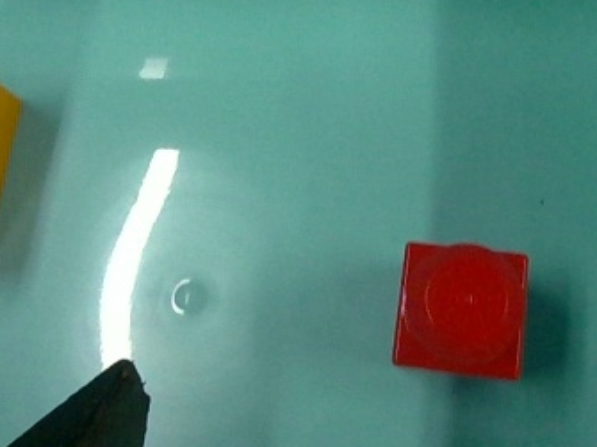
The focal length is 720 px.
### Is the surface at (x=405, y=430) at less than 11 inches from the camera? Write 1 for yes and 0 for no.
1

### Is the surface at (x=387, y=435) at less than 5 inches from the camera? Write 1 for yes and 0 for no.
0

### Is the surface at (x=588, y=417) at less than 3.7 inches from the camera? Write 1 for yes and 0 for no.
0

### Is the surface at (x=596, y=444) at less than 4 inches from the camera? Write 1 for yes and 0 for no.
0

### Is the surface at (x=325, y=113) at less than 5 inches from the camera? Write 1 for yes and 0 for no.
0

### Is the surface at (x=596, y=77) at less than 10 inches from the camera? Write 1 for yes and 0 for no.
1

